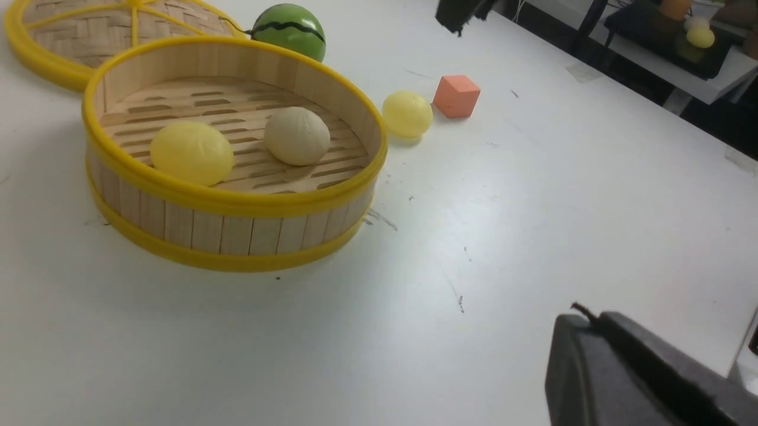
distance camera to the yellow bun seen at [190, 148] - 36.0cm
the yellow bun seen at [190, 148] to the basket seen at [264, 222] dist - 7.4cm
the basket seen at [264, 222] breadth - 20.3cm
